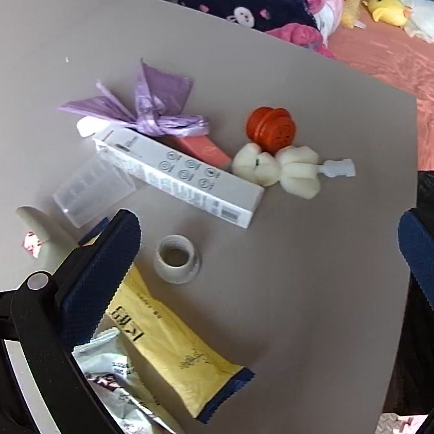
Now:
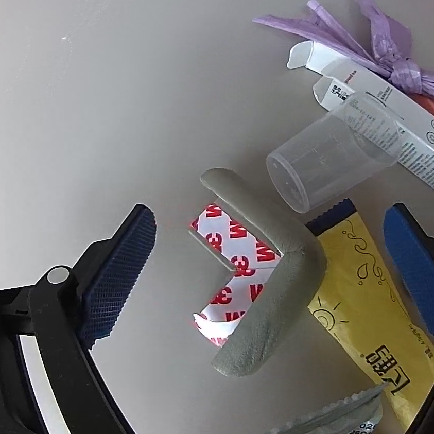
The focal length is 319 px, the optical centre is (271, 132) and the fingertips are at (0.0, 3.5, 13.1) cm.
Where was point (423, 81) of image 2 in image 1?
[159, 125]
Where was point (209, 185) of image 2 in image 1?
[20, 217]
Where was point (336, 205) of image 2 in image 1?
[100, 222]
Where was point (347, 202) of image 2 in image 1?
[106, 218]
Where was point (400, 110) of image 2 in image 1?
[141, 151]
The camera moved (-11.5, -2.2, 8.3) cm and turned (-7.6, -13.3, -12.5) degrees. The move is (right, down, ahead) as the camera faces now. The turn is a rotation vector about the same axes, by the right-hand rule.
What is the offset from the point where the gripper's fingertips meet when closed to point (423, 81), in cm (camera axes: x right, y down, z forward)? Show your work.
Match in image 1: (159, 125)
Lens distortion: too large to triangulate
Depth by eye ≈ 17.2 cm
Right of the camera ≈ 9.0 cm
Down from the camera ≈ -3.0 cm
From the fingertips = (right, down, depth) − fingertips = (9.0, -3.0, 17.2) − (0.0, 3.5, 13.1) = (9.0, -6.5, 4.1) cm
Between the fingers? no
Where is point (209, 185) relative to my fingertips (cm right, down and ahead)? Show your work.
Match in image 1: (20, 217)
Lens distortion: too large to triangulate
Depth by eye ≈ 12.2 cm
Right of the camera = (x − centre x) × depth / focal length = (209 − 271) × 12.2 / 319 = -2.4 cm
Down from the camera = (y − centre y) × depth / focal length = (185 − 132) × 12.2 / 319 = 2.0 cm
From the fingertips = (right, down, depth) − fingertips = (-2.4, 2.0, 12.2) − (0.0, 3.5, 13.1) = (-2.4, -1.5, -0.9) cm
Between the fingers? maybe
